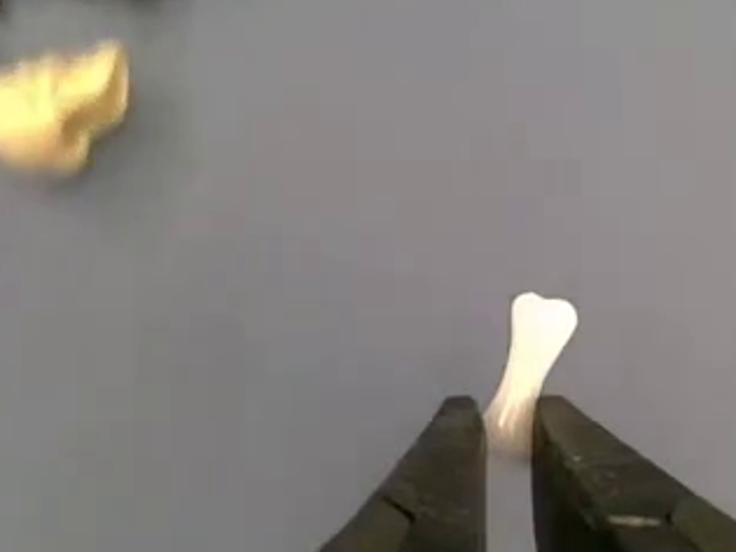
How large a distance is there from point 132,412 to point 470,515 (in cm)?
7.6

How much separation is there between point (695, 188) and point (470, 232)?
0.044m

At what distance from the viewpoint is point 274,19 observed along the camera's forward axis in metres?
0.139

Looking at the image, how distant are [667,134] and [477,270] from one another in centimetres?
4.5

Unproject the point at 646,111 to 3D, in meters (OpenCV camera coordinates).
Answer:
(0.053, -0.031, 0.142)

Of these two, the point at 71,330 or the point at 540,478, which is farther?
the point at 71,330

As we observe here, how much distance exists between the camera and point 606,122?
141 mm

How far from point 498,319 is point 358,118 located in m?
0.044

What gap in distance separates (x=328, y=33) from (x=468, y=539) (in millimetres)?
101

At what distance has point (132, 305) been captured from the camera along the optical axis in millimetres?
131

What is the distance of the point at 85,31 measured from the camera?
0.137 meters

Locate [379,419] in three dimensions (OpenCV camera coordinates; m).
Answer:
(0.002, 0.025, 0.131)

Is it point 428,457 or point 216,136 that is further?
point 216,136

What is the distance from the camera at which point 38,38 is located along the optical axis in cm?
13.6

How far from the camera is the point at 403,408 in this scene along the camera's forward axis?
13.1 cm

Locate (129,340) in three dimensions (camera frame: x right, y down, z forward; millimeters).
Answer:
(-39, 11, 130)

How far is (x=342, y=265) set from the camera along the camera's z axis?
0.134 metres

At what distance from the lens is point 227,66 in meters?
0.137

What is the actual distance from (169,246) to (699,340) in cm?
9.7

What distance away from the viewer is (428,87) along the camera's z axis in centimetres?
13.9

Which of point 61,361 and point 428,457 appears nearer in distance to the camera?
point 428,457
